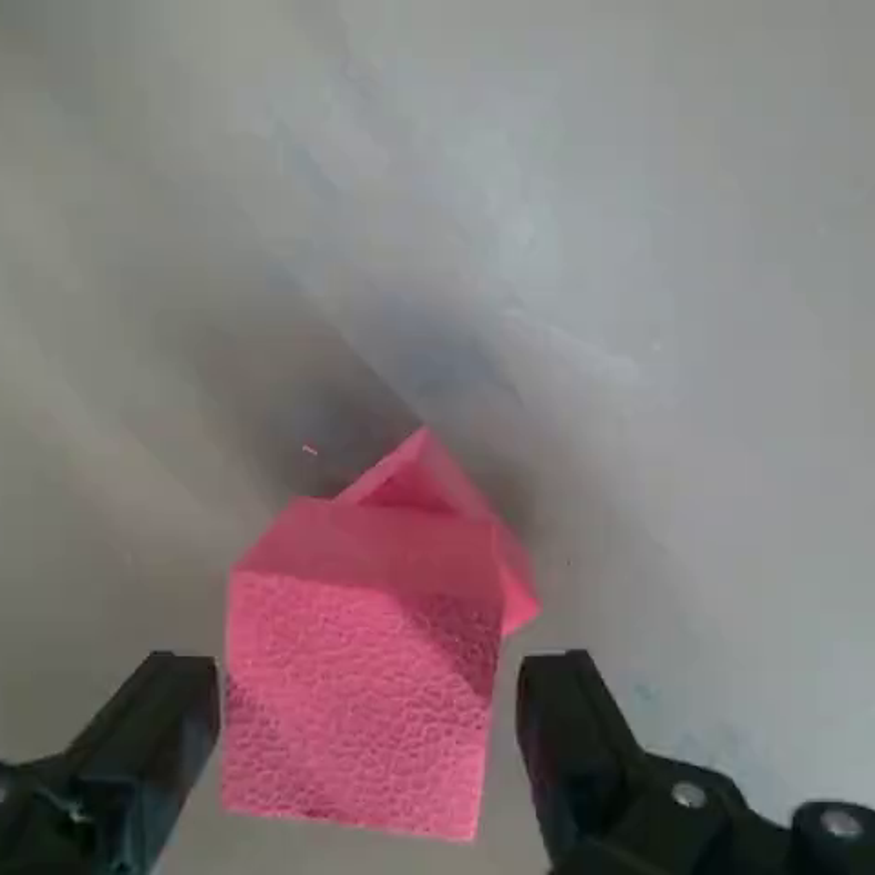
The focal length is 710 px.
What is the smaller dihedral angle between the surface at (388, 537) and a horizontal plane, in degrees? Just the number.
89

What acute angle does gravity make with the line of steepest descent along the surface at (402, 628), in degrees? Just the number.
87

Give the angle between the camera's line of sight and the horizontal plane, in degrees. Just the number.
80

